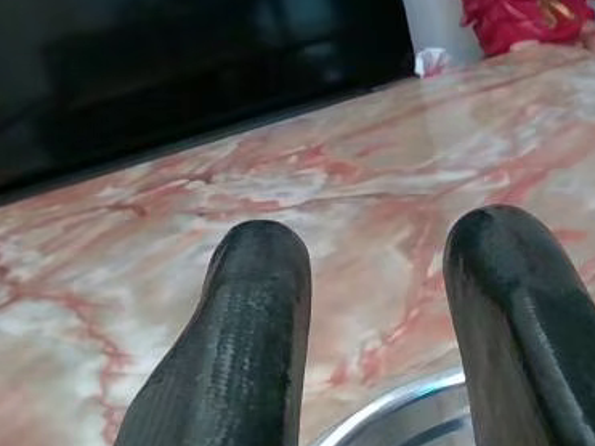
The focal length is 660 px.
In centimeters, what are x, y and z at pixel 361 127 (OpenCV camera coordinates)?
(7.3, -10.9, 72.7)

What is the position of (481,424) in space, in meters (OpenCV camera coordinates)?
(0.025, 0.028, 0.087)

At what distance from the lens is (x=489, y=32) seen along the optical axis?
3.978 feet

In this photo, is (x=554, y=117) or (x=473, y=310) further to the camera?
(x=554, y=117)

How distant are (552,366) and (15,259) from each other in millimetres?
661

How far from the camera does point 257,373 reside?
0.067 meters

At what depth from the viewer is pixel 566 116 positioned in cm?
58.0

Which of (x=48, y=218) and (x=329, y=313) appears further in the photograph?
(x=48, y=218)

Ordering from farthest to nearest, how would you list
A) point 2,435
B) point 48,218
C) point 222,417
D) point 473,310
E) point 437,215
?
point 48,218, point 437,215, point 2,435, point 473,310, point 222,417

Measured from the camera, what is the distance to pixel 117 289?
509mm

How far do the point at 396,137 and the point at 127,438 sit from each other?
615 millimetres

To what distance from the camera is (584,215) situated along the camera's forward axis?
409 millimetres

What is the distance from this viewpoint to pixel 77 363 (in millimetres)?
422

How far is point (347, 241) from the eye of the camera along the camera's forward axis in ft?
1.547

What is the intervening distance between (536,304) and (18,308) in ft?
1.726

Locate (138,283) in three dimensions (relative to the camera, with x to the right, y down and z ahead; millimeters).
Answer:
(-123, 47, 510)

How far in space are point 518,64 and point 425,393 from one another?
663 mm

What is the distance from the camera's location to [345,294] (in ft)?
1.325

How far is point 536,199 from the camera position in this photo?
1.462 feet

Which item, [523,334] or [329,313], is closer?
[523,334]

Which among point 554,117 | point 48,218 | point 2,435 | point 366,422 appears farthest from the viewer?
point 48,218

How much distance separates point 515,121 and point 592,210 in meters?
0.215

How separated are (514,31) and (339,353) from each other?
3.352 feet
